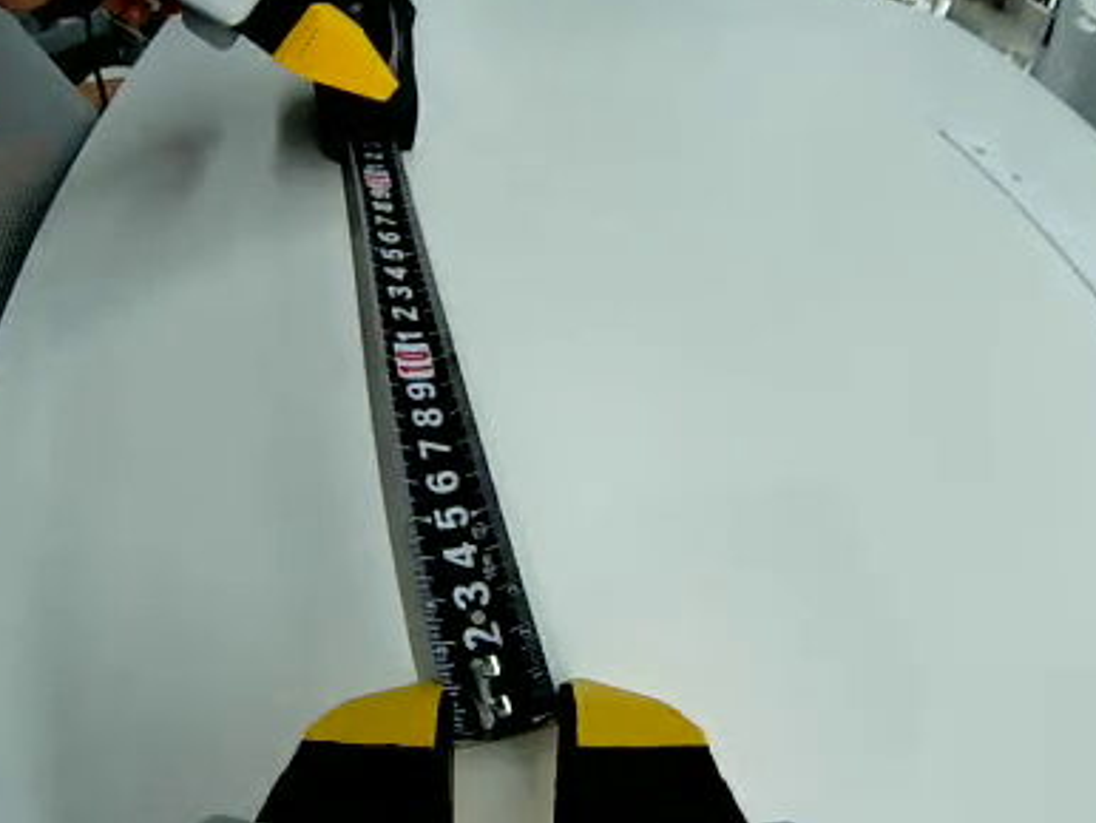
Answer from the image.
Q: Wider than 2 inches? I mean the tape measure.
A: No.
